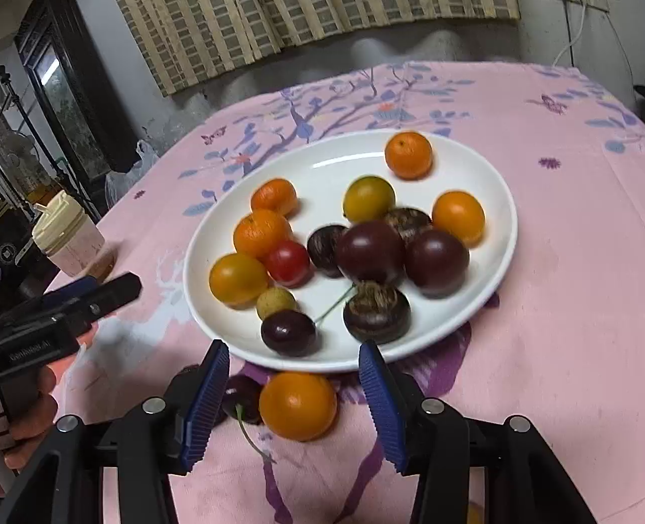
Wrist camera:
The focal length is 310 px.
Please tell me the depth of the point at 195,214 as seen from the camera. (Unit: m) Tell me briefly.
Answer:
The distance between the lens and the point at 195,214 is 0.360m.
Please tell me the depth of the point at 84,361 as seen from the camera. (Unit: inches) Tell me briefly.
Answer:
Relative to the camera, the point at 84,361 sits at a depth of 9.1in.
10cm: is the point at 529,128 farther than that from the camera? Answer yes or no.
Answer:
Yes.
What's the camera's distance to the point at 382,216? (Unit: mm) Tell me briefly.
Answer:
The point at 382,216 is at a depth of 215mm.
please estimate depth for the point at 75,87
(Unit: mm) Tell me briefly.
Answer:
Measured from the camera, the point at 75,87 is 973mm away.
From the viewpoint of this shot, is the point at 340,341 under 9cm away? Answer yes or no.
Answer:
No.
